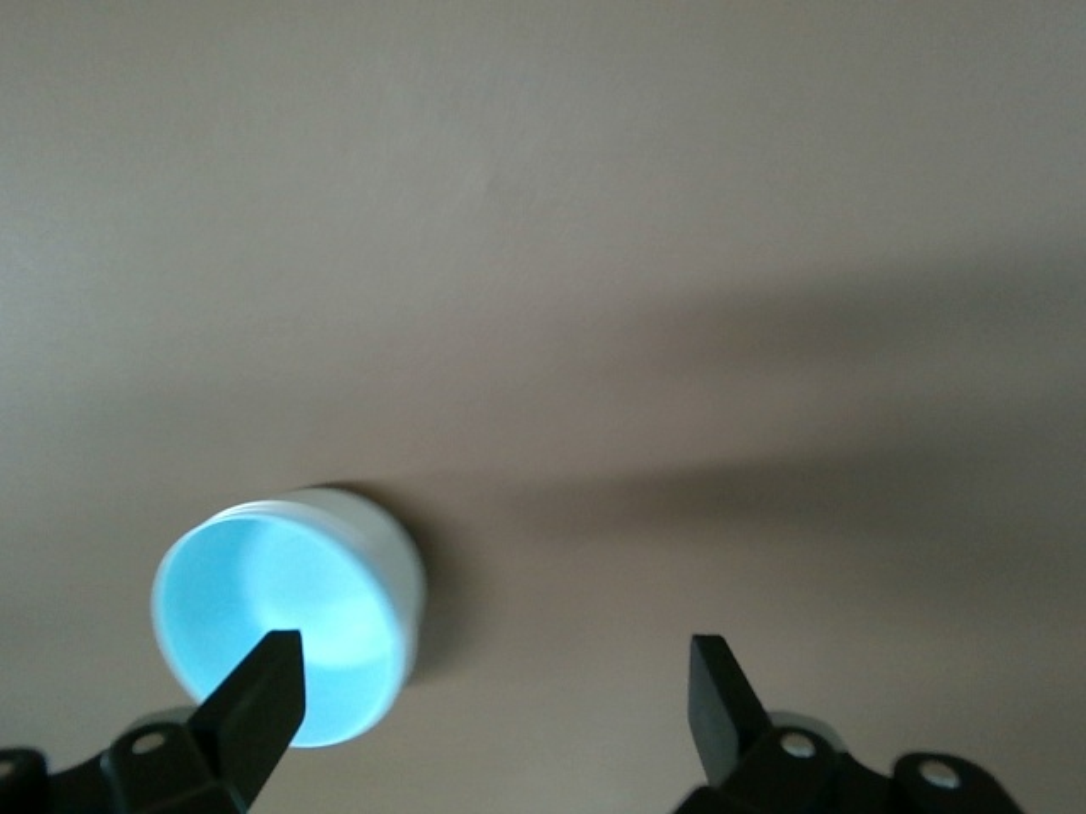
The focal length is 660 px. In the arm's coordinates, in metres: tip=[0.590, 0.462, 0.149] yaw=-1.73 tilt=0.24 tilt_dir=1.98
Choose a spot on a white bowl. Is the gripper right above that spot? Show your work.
White bowl: at (403, 568)
Going straight down, the gripper lands at: (584, 461)
Gap right in the image ≈ -0.082 m
Gap up in the image ≈ -0.049 m
Image right, in the arm's axes = (cos(yaw), sin(yaw)) = (cos(-1.73), sin(-1.73)) = (-0.159, -0.987)
Image up, in the arm's axes = (-sin(yaw), cos(yaw)) = (0.987, -0.159)
Move = gap right × image right + gap up × image up = -0.082 × (-0.159, -0.987) + (-0.049) × (0.987, -0.159) = (-0.035, 0.089) m
New position = tip + move = (0.590, 0.462) + (-0.035, 0.089) = (0.555, 0.551) m
Length of the move = √((-0.035)² + 0.089²) = 0.096 m
Lined up (within 0.02 m)? 0.096 ≥ 0.02, so no
